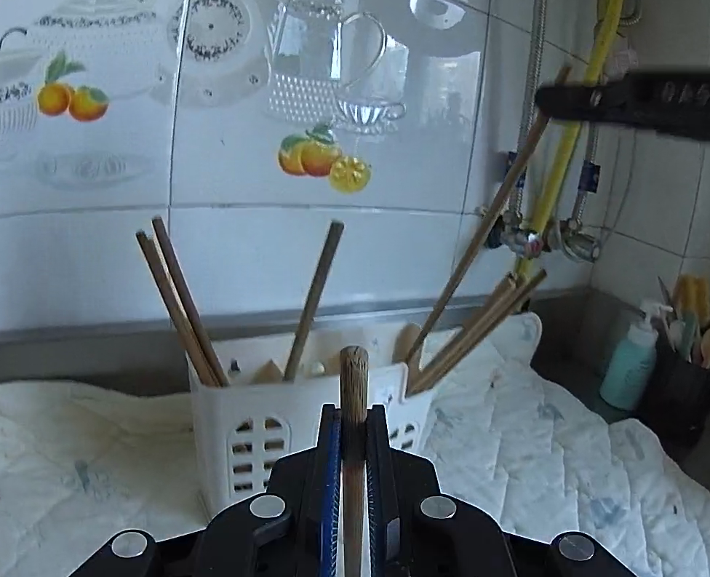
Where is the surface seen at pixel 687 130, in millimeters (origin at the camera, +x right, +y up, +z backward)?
(126, 61, -128)

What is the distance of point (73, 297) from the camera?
1.160 ft

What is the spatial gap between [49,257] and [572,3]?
71.5 centimetres

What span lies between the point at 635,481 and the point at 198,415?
0.443m

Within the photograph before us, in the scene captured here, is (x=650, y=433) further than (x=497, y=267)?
No

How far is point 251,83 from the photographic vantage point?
1.199 feet

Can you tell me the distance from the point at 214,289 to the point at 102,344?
0.397ft

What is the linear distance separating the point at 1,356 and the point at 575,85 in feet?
1.557

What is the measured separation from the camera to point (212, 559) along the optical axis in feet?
0.199

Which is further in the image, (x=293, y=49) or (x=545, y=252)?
(x=545, y=252)

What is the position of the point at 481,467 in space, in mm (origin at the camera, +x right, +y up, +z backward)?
(129, -181, -417)

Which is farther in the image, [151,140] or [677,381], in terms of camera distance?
[677,381]

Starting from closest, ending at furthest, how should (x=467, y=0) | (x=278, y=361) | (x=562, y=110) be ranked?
(x=562, y=110), (x=278, y=361), (x=467, y=0)

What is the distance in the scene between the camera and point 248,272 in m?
0.429

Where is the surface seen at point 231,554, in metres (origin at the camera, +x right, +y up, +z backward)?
(-0.020, -0.044, -0.063)

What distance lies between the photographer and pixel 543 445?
45.5 cm

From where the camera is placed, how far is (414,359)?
0.370 metres

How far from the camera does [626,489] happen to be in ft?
1.233

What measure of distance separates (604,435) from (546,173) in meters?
0.355

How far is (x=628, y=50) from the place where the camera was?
20.57 inches

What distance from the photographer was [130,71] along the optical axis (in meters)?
0.312

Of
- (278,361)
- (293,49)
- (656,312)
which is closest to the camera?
(278,361)

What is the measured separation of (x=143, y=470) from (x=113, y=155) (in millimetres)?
277
